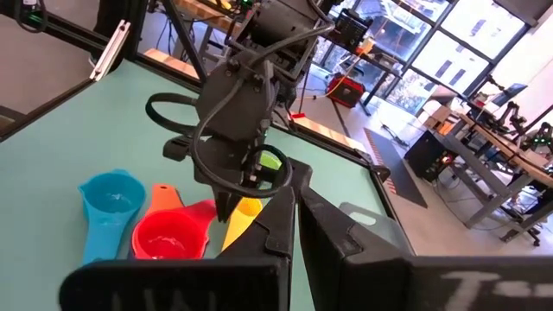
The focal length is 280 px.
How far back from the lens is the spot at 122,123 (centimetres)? 52.4 centimetres.
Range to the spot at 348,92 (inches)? 164.7 inches.
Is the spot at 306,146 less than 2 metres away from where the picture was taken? Yes.
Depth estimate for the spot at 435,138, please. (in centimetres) 354.3 centimetres.
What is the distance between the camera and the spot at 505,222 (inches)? 132.6 inches.
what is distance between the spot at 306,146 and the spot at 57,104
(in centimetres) 56.9 centimetres.
